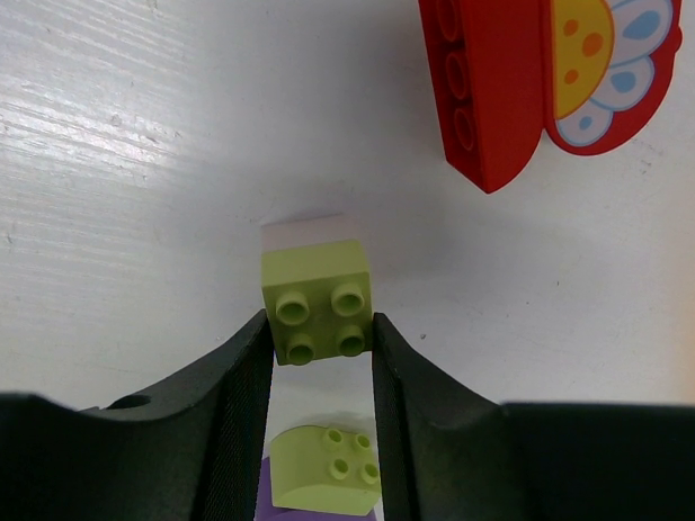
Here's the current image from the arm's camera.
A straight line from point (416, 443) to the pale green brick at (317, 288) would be 6.3 centimeters long.
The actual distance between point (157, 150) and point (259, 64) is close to 4.1 centimeters.
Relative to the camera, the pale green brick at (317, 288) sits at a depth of 12.4 centimeters.
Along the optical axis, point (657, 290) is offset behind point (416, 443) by 14.3 centimeters.
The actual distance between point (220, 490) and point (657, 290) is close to 21.9 centimeters.
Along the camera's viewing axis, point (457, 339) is 20.1 centimeters out.
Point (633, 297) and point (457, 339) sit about 8.8 centimeters from each other.
